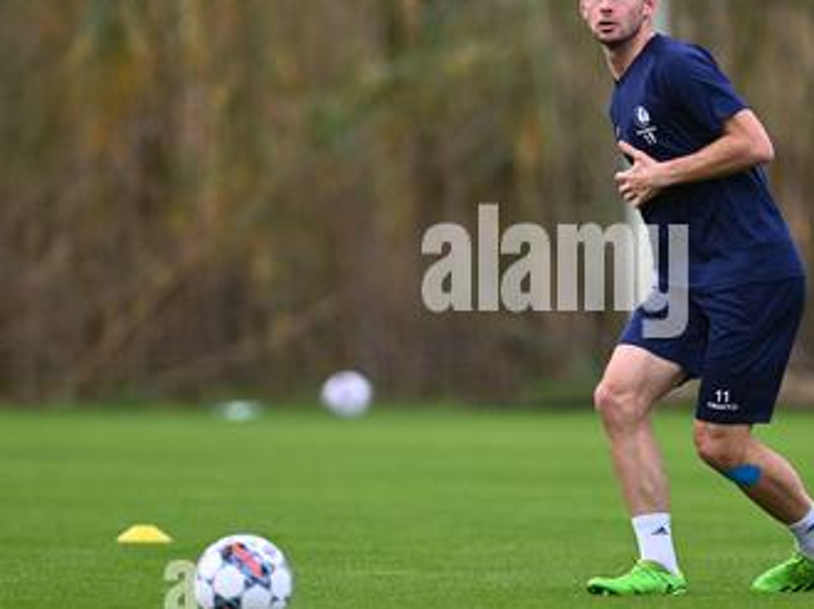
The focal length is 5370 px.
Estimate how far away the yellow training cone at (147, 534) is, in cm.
2339.1
